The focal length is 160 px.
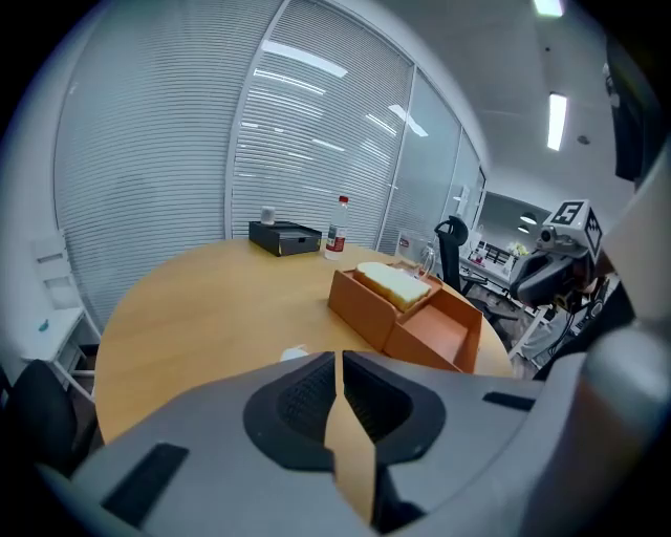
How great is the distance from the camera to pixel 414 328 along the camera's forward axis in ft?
0.95

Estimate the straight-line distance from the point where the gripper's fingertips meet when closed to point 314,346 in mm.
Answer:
136

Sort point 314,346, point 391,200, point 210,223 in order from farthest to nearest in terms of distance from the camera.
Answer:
point 391,200
point 210,223
point 314,346

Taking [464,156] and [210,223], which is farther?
[464,156]

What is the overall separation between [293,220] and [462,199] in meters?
2.53

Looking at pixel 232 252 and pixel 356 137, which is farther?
pixel 356 137

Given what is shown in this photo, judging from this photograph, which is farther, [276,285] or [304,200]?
[304,200]

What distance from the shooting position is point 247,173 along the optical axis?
0.64 m

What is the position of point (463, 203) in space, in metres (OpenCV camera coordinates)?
(1.973, -1.057, 1.993)

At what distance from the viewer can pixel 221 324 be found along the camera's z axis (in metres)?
0.21

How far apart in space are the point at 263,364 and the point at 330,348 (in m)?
0.10

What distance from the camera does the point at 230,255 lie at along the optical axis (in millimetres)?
457

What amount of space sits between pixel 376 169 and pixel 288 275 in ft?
3.38

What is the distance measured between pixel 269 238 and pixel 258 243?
0.321ft

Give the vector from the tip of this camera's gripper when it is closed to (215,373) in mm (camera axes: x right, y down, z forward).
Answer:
(-159, 73, 33)

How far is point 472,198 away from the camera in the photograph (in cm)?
216.7

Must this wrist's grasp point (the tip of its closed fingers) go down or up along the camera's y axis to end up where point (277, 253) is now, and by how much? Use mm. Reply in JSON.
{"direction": "up", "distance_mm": 113}

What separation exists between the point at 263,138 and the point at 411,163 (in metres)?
1.15

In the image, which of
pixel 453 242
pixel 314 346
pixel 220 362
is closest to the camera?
pixel 220 362

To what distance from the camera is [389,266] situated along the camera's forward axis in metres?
0.34

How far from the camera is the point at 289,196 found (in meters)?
0.80

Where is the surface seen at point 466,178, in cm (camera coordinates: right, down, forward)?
(187.7, -136.2, 175.4)

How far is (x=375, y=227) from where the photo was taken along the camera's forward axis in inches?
48.72

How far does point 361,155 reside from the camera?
2.944 ft

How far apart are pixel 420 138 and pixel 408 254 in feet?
4.81

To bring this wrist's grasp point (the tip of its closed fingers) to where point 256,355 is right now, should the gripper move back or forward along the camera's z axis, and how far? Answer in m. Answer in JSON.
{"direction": "forward", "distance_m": 0.076}

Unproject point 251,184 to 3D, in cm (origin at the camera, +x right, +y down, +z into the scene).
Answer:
(-43.9, -43.5, 67.1)
